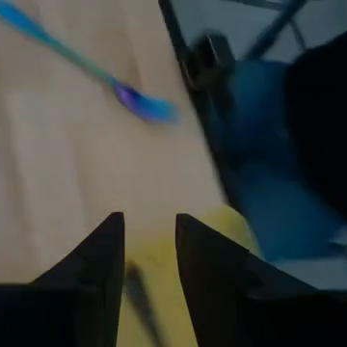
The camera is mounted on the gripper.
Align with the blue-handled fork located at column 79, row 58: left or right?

Left.

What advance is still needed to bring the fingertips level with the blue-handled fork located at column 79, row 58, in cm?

~23.2 cm.

